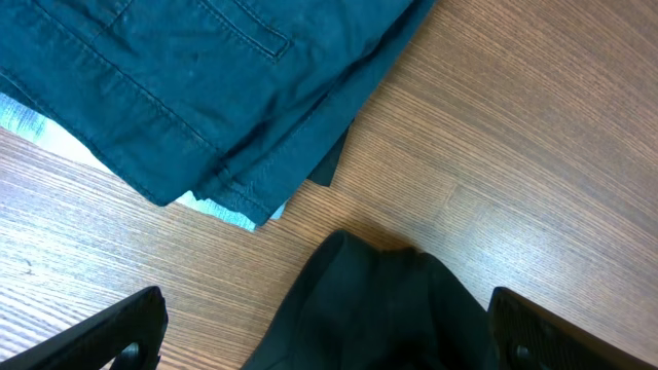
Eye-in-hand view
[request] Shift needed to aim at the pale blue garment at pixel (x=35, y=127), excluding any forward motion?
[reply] left by 18.1 cm, up by 1.5 cm
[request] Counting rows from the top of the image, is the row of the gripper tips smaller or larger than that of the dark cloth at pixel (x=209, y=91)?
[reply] larger
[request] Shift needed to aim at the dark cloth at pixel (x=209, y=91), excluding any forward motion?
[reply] left by 5.8 cm, up by 4.2 cm
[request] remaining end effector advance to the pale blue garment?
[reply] 12.7 cm
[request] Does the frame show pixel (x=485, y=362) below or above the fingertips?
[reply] below
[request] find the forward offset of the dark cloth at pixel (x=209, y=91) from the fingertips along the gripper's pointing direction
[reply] 9.3 cm
